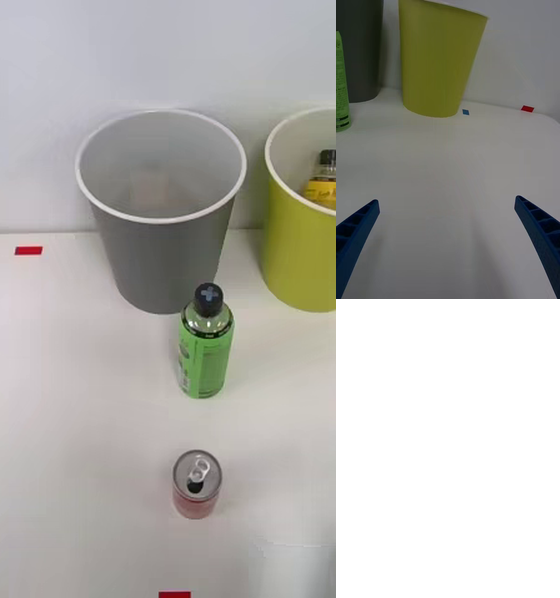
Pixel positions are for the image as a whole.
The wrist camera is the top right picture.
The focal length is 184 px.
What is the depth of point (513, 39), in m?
0.519
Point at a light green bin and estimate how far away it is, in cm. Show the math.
Pixel: (441, 56)
Edge pixels: (413, 112), (444, 4)
Apparent size = √((444 − 413)² + (112 − 4)²) = 112 px
True size ≈ 23.2 cm
Depth = focal length × true size ÷ apparent size = 184 × 23.2 ÷ 112 = 38.1 cm
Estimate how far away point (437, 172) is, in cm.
29.5
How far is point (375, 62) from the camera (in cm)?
44.5
